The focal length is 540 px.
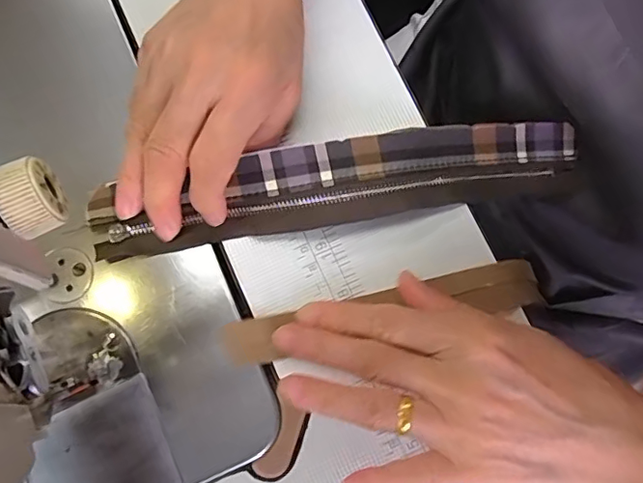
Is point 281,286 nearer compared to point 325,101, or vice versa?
point 281,286

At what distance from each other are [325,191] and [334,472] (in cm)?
12.9

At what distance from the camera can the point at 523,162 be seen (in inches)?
11.23

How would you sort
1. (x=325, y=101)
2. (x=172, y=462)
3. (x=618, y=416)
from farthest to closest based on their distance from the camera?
(x=325, y=101)
(x=172, y=462)
(x=618, y=416)

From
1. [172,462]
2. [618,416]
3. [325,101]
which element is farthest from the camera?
[325,101]

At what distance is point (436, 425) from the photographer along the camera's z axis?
0.219 metres

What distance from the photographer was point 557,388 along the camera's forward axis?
0.211 meters

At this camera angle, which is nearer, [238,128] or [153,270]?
[238,128]

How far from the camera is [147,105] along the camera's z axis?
0.238m

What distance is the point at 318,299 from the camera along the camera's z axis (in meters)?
0.261

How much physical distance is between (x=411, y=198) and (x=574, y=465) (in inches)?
5.19

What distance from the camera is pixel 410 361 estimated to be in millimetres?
229

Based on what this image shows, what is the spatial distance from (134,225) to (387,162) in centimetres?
12.7

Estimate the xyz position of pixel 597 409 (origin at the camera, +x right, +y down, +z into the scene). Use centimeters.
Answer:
(10.7, 6.5, 21.1)

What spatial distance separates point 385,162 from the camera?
0.260 meters

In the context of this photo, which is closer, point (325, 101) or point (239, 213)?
point (239, 213)

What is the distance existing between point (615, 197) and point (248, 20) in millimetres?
197

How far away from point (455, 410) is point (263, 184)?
0.129m

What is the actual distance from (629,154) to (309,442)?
18.7 cm

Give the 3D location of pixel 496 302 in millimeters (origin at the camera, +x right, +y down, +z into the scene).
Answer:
(84, 30, 261)

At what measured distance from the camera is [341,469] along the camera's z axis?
24.6 centimetres

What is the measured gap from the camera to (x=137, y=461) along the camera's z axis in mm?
247

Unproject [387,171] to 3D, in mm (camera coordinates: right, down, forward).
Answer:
(32, -34, 260)
